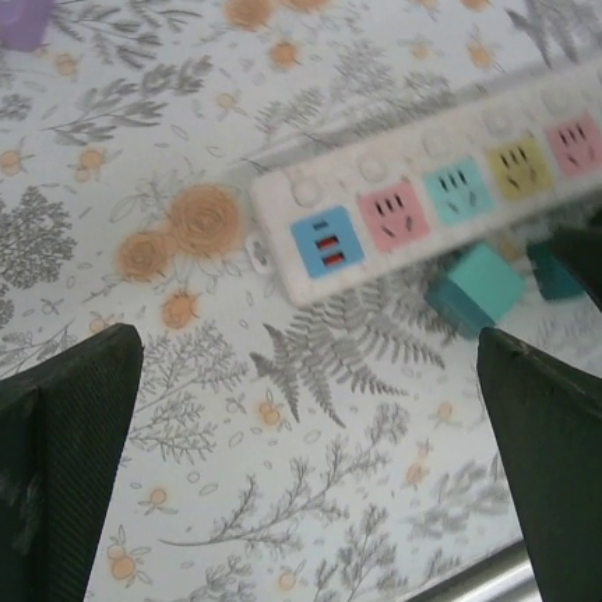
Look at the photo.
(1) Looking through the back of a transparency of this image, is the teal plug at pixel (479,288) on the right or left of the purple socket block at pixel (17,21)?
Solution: Left.
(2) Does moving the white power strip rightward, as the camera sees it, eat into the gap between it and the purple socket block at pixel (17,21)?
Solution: No.
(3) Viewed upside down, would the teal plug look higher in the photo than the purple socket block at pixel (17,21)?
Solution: Yes.
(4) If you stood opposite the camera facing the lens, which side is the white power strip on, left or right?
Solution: Left.
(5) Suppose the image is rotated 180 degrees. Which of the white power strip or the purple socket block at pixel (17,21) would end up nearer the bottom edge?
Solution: The purple socket block.
